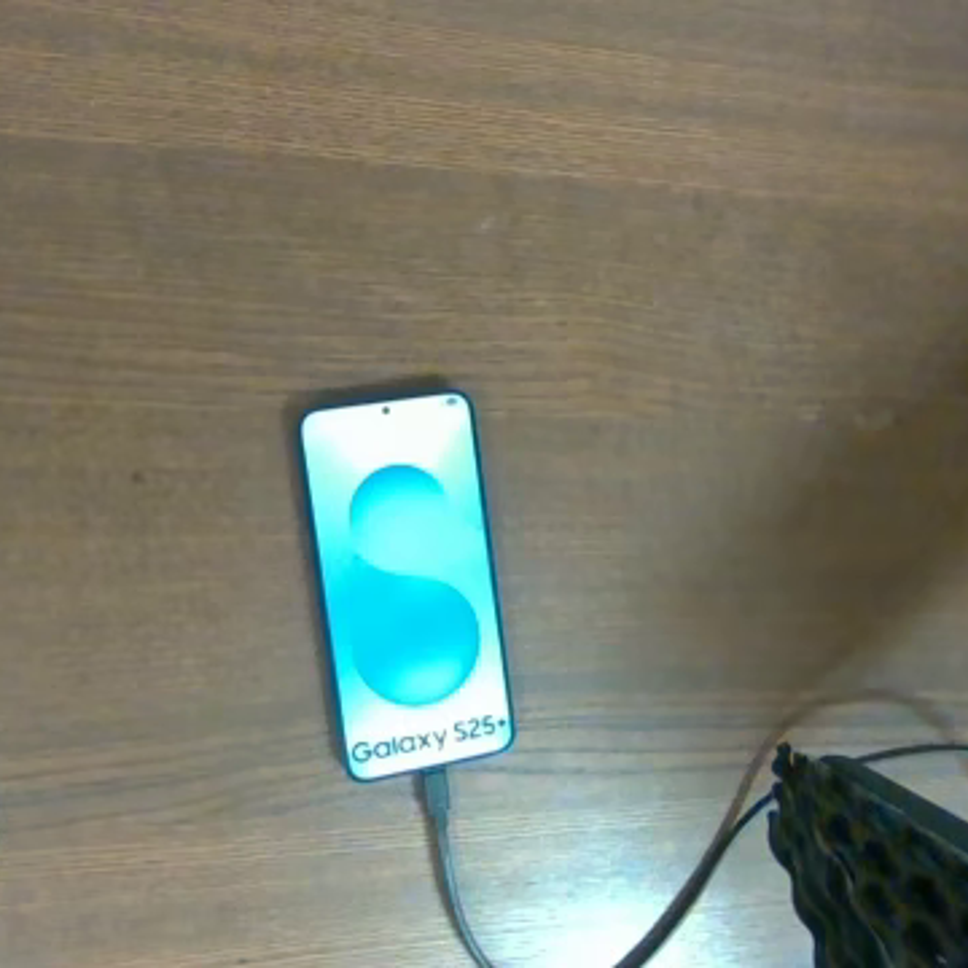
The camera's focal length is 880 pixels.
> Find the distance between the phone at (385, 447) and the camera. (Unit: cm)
36.3 cm.
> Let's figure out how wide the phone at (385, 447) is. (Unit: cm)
7.4 cm.
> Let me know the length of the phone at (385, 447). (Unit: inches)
6.1 in.
